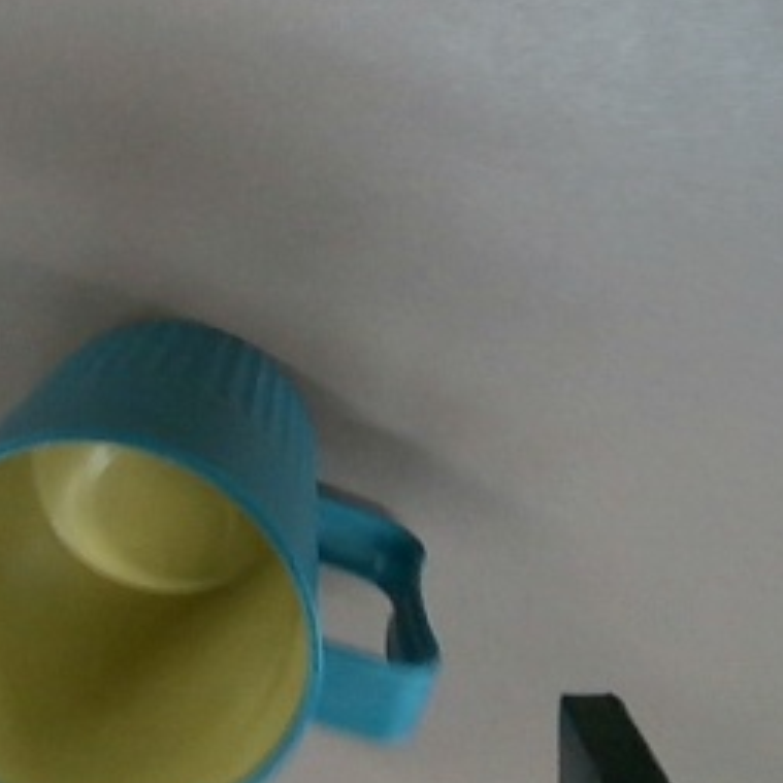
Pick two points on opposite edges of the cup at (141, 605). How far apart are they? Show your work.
Actual span ~ 8.3 cm
Edge pixels: (1, 425), (271, 772)
Apparent span = sqrt((271 - 1)**2 + (772 - 425)**2) = 440 px
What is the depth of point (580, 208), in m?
0.284
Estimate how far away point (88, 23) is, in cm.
28.0
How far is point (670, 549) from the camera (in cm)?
30.1
